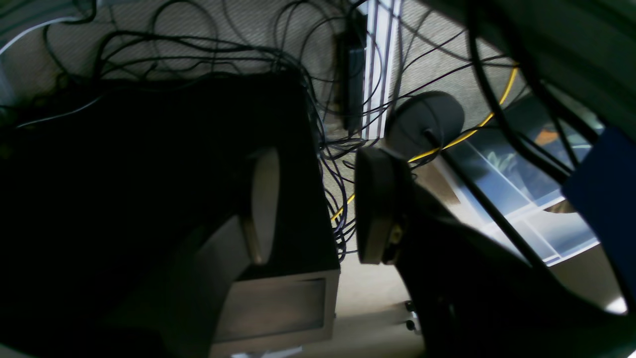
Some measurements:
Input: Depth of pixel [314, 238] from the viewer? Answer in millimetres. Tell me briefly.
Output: 259 millimeters from the camera.
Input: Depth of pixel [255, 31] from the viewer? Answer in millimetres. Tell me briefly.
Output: 372 millimeters from the camera.
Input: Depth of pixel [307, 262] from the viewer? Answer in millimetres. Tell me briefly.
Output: 245 millimeters from the camera.
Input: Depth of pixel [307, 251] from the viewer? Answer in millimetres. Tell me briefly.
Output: 251 millimeters from the camera.
